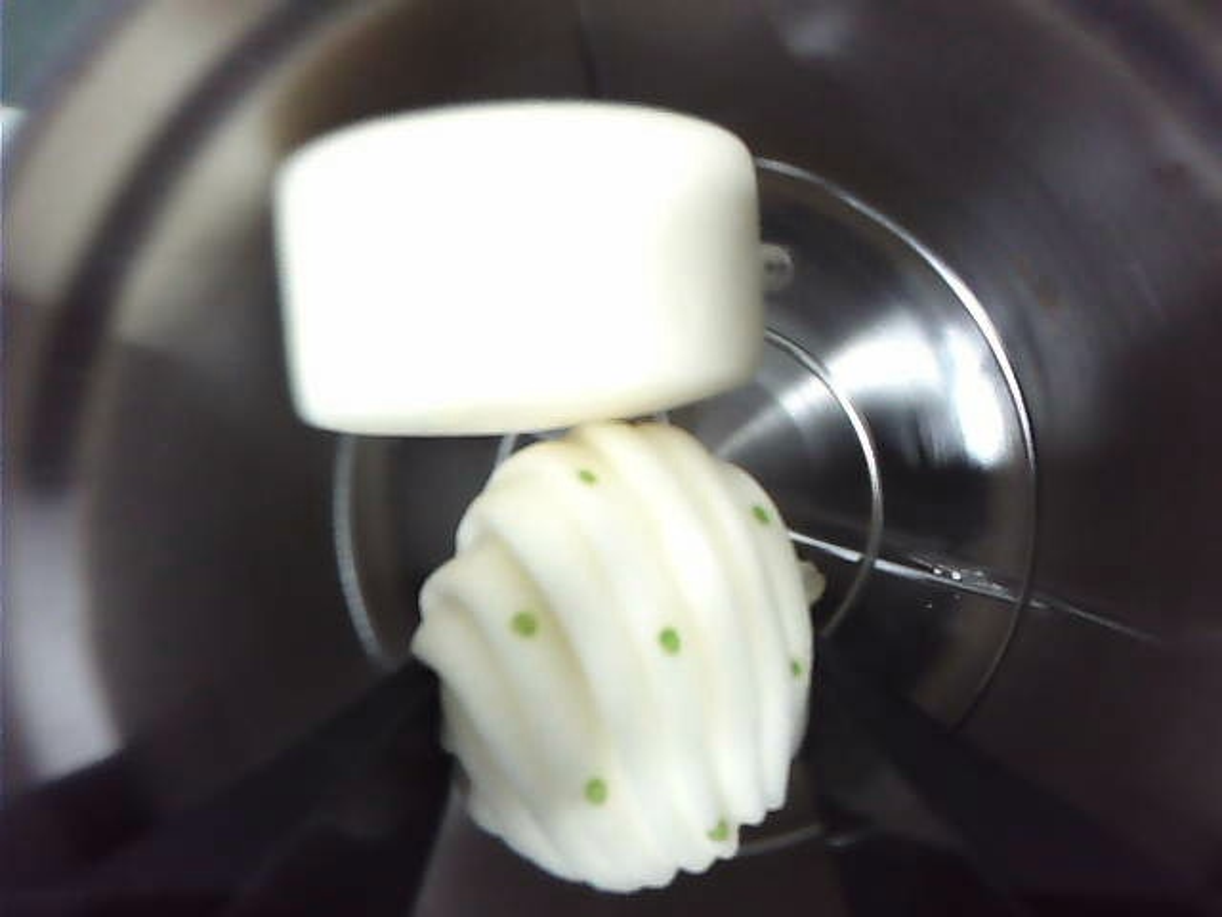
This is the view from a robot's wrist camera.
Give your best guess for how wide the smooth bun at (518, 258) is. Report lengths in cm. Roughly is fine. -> roughly 4 cm
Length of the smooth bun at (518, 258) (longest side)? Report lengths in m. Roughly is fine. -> roughly 0.06 m
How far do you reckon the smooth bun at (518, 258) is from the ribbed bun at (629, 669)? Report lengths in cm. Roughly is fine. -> roughly 5 cm
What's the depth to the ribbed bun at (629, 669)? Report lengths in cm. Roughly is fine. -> roughly 9 cm
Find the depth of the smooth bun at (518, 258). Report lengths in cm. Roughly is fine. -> roughly 9 cm
